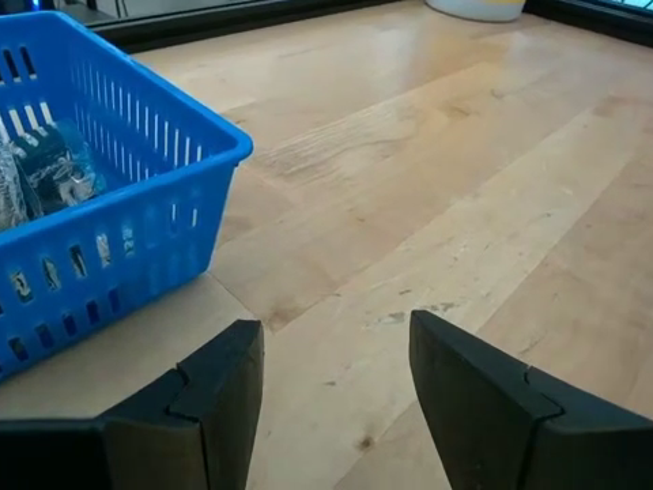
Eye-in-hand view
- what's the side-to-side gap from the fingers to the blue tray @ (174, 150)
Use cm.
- left by 5.5 cm
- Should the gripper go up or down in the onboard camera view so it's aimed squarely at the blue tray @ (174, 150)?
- up
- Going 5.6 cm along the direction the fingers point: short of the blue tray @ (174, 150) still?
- yes
